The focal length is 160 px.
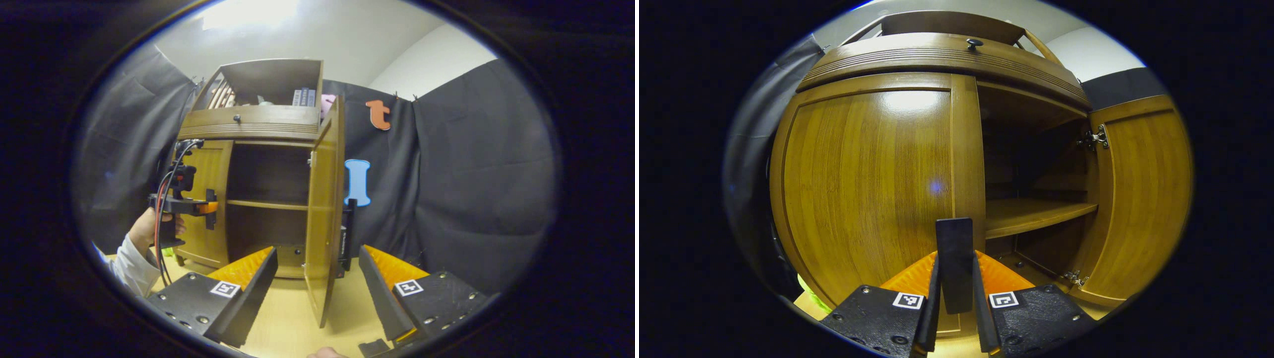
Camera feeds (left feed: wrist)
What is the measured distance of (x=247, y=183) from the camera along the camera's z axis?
0.774m

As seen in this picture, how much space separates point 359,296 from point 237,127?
2.731ft

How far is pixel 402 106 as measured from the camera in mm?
1054

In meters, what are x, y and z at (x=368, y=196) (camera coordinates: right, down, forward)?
(0.300, 0.092, 0.925)

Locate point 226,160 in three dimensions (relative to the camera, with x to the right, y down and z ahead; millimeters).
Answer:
(-301, -81, 454)

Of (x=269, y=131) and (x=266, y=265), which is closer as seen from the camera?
(x=266, y=265)

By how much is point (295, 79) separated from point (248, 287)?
994 millimetres

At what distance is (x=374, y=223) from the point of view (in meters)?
0.917

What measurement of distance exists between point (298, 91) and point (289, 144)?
485 mm

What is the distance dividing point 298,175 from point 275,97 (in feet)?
2.020

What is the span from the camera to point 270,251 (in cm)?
13.9

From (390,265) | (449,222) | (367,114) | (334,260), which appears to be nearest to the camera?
(390,265)

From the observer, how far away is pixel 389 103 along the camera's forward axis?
1039 millimetres

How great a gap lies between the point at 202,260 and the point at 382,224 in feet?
3.241

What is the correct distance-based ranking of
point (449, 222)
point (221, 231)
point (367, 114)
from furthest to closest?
point (367, 114) → point (449, 222) → point (221, 231)

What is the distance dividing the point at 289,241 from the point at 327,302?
2.130ft

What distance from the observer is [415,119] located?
105.6 centimetres

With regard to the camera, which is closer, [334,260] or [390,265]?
[390,265]

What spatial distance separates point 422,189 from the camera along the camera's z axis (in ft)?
3.107

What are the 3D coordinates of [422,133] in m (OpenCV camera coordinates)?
(0.804, -0.431, 0.990)

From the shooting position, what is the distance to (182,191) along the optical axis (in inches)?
16.12

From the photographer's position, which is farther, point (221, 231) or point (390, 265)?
point (221, 231)

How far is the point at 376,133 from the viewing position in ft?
3.197
